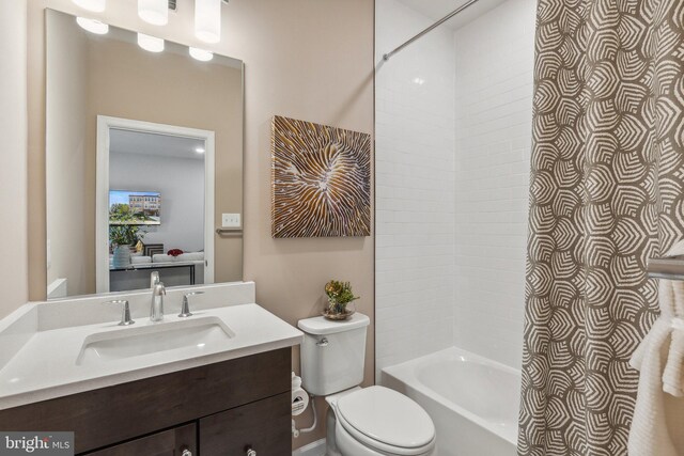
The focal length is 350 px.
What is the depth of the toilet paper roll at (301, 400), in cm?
160.2
